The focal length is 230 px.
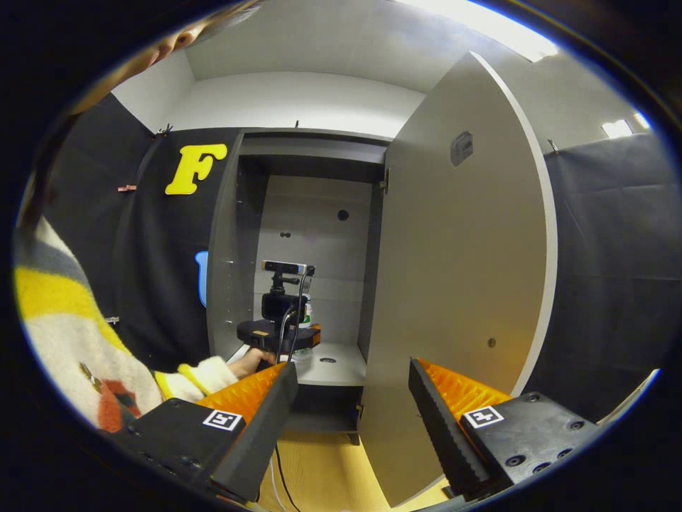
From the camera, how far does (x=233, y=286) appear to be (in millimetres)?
470

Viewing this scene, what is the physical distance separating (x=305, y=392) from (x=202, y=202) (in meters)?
0.851

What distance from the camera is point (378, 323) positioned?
0.391 m

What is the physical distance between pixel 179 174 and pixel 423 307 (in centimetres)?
107.2

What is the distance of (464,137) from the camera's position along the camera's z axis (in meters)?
0.174

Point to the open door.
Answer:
(464, 270)

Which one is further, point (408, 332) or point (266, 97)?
point (266, 97)

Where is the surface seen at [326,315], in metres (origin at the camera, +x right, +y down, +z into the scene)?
(-0.042, 0.190, 0.620)

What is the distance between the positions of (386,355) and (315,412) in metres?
0.355

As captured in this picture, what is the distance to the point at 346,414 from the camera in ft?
1.538

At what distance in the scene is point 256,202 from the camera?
0.590 metres

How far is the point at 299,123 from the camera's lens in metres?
0.933

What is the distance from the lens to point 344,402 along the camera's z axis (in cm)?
52.7

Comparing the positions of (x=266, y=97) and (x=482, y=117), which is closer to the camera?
(x=482, y=117)

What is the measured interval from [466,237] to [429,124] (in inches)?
7.82

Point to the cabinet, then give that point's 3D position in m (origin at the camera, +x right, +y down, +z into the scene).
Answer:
(236,235), at (-0.237, -0.055, 0.478)

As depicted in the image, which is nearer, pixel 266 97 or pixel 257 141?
pixel 257 141

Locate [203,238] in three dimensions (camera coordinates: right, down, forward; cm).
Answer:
(-51.4, -7.6, 73.5)

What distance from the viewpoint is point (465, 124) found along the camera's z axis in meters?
0.168
